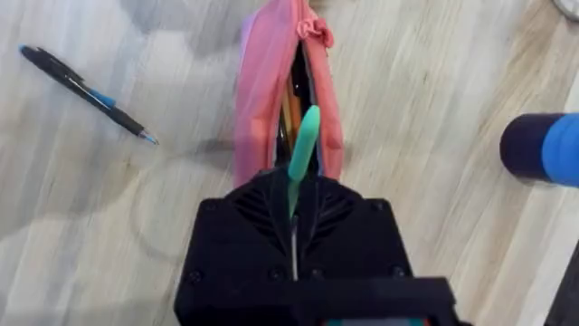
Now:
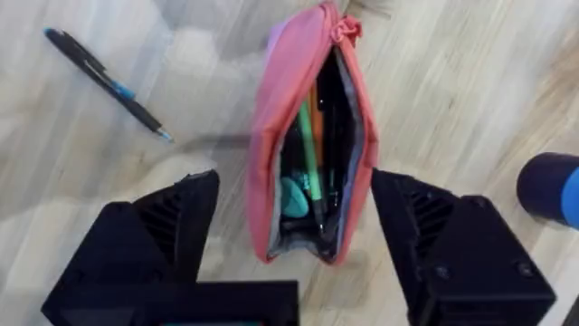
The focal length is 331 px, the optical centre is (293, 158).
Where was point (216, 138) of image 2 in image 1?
[199, 136]
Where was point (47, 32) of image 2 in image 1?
[22, 49]
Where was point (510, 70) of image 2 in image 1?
[479, 37]
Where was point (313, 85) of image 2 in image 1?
[286, 71]
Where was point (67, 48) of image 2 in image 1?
[43, 63]
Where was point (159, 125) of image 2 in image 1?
[142, 128]
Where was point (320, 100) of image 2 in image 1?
[296, 86]
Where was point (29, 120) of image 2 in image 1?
[14, 138]
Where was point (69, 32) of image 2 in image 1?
[43, 47]
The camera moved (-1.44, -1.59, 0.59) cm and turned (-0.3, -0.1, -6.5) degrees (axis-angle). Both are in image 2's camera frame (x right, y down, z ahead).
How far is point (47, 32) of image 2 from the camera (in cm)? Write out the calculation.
Same point in image 1: (22, 49)
Lens distortion: small
With the camera's turn undone = (22, 49) rotated by (0.3, 0.1, 6.5) degrees = (37, 17)
Disparity in y = 17 - 32 = -15 px
Pixels from centre = 17 - 158 = -141 px
Depth = (focal length × move down - pixels from centre × move ahead) / disparity = (331 × (-1.59) - (-141) × 0.59) / (-15) = (-526.29 - (-83.19)) / (-15) = -443.1 / (-15) = 29.5 cm
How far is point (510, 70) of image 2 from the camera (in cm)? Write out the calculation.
Same point in image 1: (479, 37)
Lens distortion: small
With the camera's turn undone = (479, 37) rotated by (0.3, 0.1, 6.5) degrees = (493, 57)
Disparity in x = 493 - 510 = -17 px
Pixels from centre = 493 - 293 = 200 px
Depth = (focal length × move right - pixels from centre × move ahead) / disparity = (331 × (-1.44) - 200 × 0.59) / (-17) = (-476.64 - 118) / (-17) = -594.64 / (-17) = 35.0 cm
